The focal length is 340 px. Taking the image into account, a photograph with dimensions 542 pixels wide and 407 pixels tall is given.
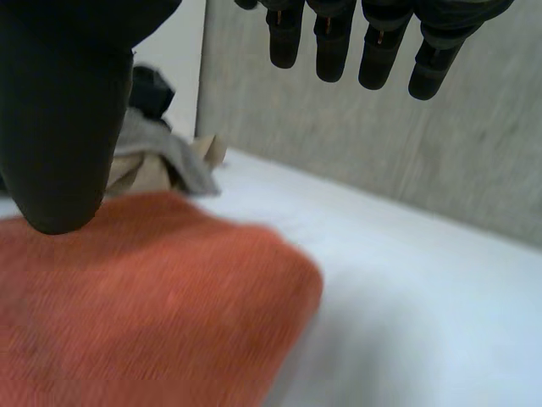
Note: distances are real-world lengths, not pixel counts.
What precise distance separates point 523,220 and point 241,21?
0.694 metres

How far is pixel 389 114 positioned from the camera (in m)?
0.610

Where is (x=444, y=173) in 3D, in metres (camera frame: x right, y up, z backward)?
(0.303, 0.047, -0.571)

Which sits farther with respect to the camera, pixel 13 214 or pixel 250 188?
pixel 250 188

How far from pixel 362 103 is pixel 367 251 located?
1.155 ft

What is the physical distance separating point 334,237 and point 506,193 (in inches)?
12.48

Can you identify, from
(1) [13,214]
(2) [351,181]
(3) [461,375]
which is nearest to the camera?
(3) [461,375]

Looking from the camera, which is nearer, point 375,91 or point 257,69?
point 375,91

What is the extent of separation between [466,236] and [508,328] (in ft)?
0.817

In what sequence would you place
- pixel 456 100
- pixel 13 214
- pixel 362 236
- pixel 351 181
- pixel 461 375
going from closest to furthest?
pixel 461 375 → pixel 13 214 → pixel 362 236 → pixel 456 100 → pixel 351 181

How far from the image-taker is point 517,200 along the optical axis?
51.3 cm

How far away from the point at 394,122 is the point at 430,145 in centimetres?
7.6

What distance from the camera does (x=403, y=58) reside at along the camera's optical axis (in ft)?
1.896

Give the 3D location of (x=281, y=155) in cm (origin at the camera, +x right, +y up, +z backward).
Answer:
(3.1, 10.4, -77.4)

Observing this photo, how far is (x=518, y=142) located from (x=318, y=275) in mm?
452

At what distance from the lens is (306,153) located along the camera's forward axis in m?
0.732

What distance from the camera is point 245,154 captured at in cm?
83.2

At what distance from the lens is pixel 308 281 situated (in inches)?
9.09

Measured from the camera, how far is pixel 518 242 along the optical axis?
1.711 ft

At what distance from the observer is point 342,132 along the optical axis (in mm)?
672

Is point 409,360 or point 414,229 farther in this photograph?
point 414,229

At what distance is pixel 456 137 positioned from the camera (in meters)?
0.550

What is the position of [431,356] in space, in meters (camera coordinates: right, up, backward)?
(0.118, -0.112, -0.239)
